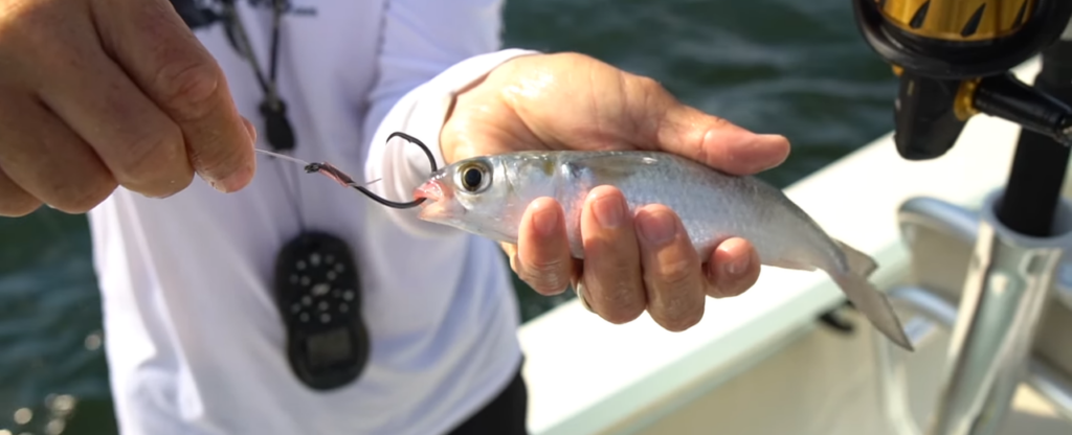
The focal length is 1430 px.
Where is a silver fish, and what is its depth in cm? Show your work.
Location: (641, 185)
Endpoints: (436, 173), (873, 262)
Size in the image = sqrt((873 - 436)^2 + (262 - 173)^2) = 446 px
True size ≈ 20.2 cm
Distance = focal length * true size / size in the image = 1430 * 20.2 / 446 = 64.8 cm
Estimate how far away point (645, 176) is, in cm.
64.4
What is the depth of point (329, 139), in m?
0.747
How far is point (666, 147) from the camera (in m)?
0.666
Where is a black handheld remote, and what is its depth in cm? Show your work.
Location: (321, 310)
Endpoints: (309, 232), (333, 388)
Size in the image = sqrt((333 - 309)^2 + (388 - 232)^2) = 158 px
True size ≈ 8.4 cm
Distance = focal length * true size / size in the image = 1430 * 8.4 / 158 = 76.0 cm
